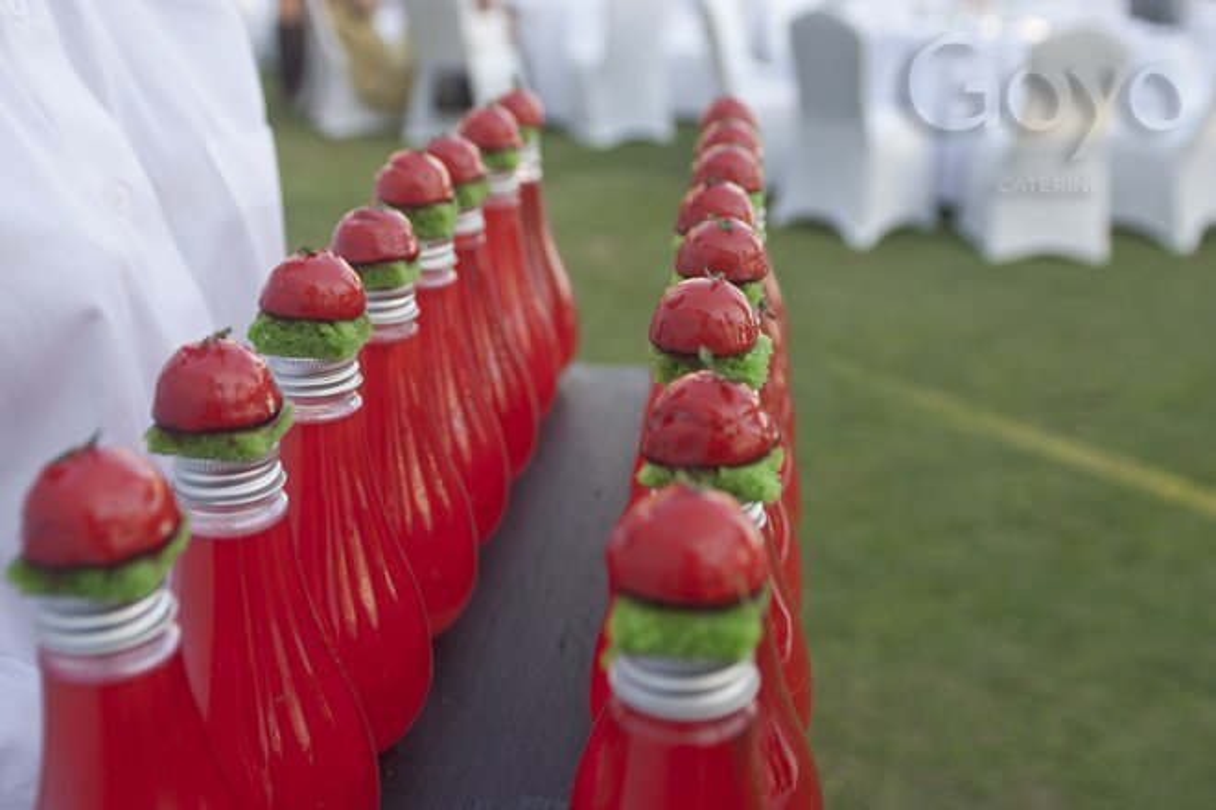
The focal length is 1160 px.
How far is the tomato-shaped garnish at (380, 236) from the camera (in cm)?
59.2
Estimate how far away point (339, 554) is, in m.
0.56
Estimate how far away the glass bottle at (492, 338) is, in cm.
83.2
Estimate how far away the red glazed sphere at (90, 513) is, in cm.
35.0
